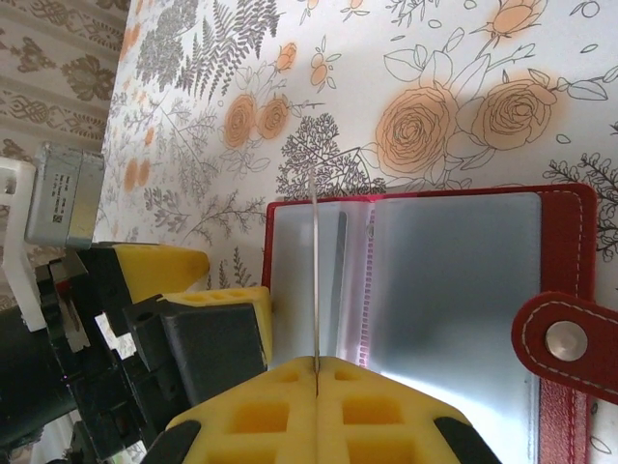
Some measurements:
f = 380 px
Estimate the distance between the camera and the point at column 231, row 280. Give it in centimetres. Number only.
25.2
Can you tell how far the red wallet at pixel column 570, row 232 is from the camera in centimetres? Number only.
11.8
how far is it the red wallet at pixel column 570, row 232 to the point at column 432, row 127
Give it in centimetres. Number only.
6.8
